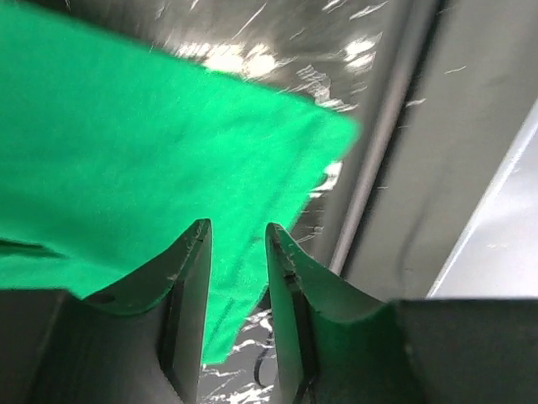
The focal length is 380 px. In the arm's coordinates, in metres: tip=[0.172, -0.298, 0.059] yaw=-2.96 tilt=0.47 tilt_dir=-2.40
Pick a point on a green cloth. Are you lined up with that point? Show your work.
Green cloth: pixel (81, 144)
Going straight down, the gripper lands at: (201, 169)
Offset right in the picture ≈ -0.049 m
Offset up in the picture ≈ 0.024 m
Picture right, in the arm's axes = (cos(yaw), sin(yaw)) = (cos(-2.96), sin(-2.96)) = (-0.984, -0.181)
Picture up, in the arm's axes = (-sin(yaw), cos(yaw)) = (0.181, -0.984)
Move = offset right * picture right + offset up * picture up = -0.049 * (-0.984, -0.181) + 0.024 * (0.181, -0.984) = (0.053, -0.015) m
New position = tip + move = (0.172, -0.298) + (0.053, -0.015) = (0.225, -0.313) m
Distance to move = sqrt(0.053^2 + (-0.015)^2) = 0.055 m
Lined up (within 0.02 m)? 0.055 >= 0.02, so no
